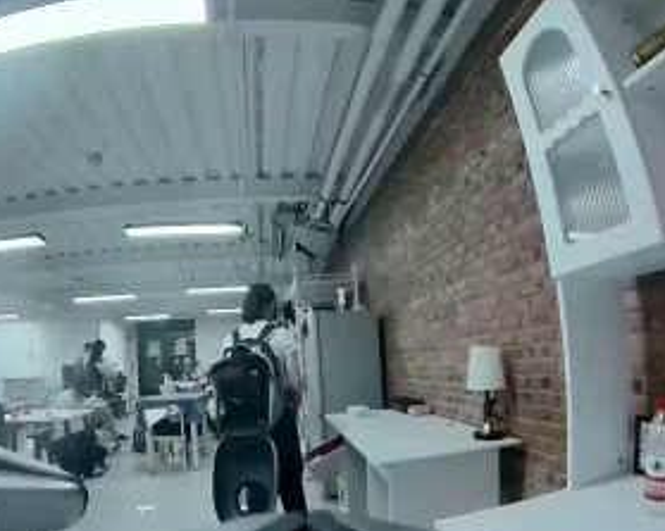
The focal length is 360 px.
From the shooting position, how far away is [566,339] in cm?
77.4

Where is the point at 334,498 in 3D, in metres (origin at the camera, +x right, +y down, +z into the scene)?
(0.045, 1.852, 2.495)

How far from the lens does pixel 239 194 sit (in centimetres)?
352.5

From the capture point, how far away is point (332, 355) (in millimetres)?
2789

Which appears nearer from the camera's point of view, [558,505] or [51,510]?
[51,510]

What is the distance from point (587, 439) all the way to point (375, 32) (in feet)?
5.90

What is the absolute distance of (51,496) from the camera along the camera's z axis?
4.89 inches

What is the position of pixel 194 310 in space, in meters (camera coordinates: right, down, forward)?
(-1.709, 0.527, 4.248)

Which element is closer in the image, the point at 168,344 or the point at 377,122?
the point at 377,122

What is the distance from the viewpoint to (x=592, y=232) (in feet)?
2.33

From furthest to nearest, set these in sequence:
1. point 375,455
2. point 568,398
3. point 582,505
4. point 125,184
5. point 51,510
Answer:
point 125,184 > point 375,455 > point 568,398 > point 582,505 > point 51,510

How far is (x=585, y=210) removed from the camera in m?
0.73

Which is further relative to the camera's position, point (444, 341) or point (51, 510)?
point (444, 341)

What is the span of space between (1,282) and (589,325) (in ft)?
18.86

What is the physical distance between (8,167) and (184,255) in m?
2.13

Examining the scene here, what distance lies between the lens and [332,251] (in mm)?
4605

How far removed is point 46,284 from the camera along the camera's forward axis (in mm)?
3870

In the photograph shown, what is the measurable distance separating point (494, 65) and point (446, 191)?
0.68 meters

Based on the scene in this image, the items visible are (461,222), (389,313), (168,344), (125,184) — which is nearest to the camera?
(461,222)

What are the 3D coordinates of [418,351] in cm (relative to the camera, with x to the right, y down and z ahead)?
(57.1, 55.2, 230.4)

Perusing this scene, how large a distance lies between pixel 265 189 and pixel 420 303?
203.1cm

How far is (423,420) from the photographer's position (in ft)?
6.25

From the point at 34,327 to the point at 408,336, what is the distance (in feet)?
14.96
